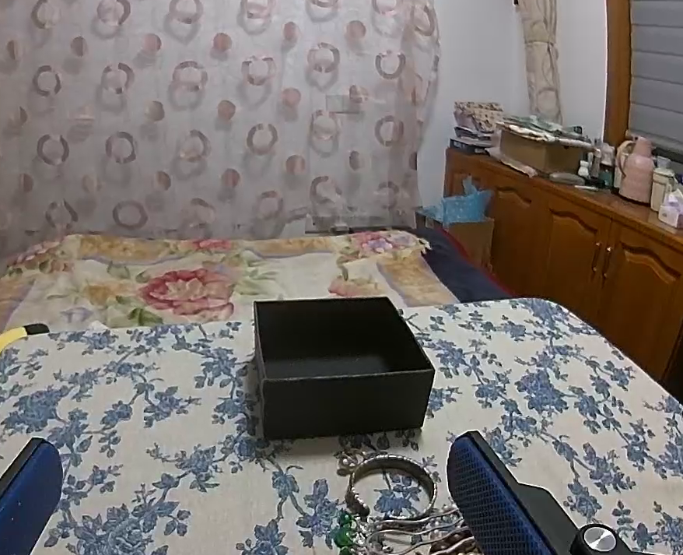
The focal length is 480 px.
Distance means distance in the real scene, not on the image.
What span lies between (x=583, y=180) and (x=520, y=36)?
3.499 feet

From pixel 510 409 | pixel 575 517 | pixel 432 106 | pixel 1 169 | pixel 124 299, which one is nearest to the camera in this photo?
pixel 575 517

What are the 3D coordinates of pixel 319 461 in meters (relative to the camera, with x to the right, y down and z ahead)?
(-0.013, 0.132, 0.326)

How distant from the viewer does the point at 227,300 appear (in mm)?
1173

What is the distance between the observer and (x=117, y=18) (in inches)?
67.50

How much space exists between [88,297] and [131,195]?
3.526 feet

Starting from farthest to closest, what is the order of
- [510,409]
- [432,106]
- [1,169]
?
1. [432,106]
2. [1,169]
3. [510,409]

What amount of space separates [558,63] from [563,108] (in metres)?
0.232

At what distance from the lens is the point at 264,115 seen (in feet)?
6.875

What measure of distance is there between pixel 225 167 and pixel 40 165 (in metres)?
0.876

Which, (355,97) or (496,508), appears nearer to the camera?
(496,508)

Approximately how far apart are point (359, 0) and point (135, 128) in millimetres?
1206

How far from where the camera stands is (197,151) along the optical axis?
205.9cm

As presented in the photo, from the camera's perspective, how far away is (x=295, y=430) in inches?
13.43

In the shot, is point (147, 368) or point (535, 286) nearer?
point (147, 368)

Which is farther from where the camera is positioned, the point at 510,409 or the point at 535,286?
the point at 535,286

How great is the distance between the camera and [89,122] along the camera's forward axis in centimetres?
184.2

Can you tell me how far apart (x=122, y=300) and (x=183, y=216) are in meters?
1.094

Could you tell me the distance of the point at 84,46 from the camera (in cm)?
170.9

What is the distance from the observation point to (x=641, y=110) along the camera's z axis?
1.696 meters

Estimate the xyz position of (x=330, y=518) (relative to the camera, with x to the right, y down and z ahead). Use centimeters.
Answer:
(-0.3, 15.2, 27.8)

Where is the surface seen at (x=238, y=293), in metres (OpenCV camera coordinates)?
(-0.266, 0.040, 1.220)

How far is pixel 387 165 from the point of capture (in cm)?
232.6
